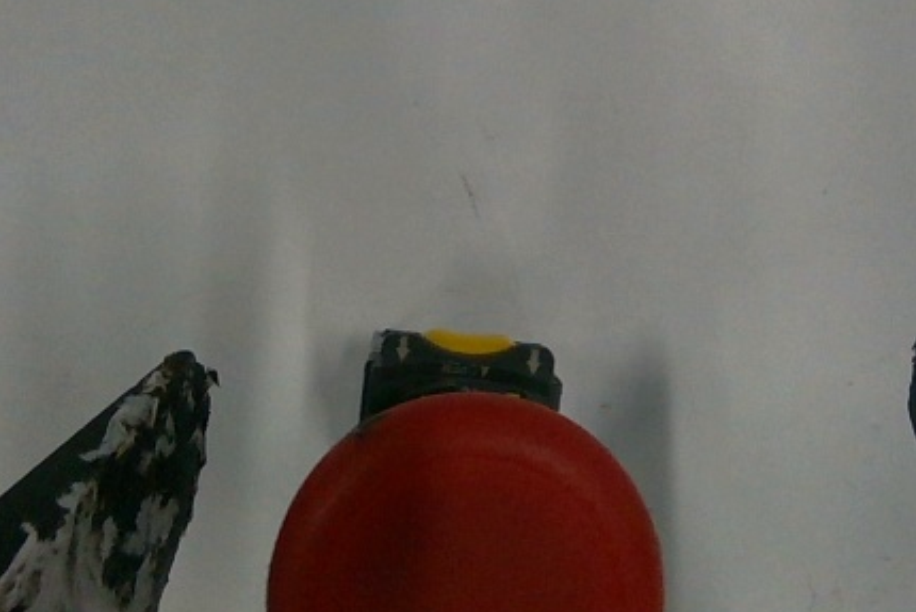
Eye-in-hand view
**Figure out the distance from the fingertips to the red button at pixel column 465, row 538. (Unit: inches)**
About 0.9 in from the red button at pixel column 465, row 538.

